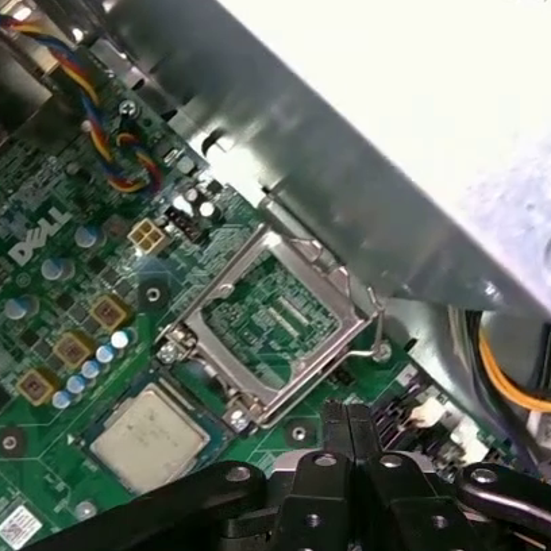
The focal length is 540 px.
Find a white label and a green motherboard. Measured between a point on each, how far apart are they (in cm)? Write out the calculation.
White label: pixel (20, 526), depth ≈ 19.3 cm
Green motherboard: pixel (15, 420), depth ≈ 19.5 cm
Difference in the image plane ≈ 3.8 cm
Depth difference = 19.5 − 19.3 = 0.2 cm
Straight-line distance = √(difference in the image plane² + depth difference²) = √(3.8² + 0.2²) = 3.8 cm
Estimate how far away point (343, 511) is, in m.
0.088
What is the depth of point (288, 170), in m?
0.132
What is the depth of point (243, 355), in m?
0.200
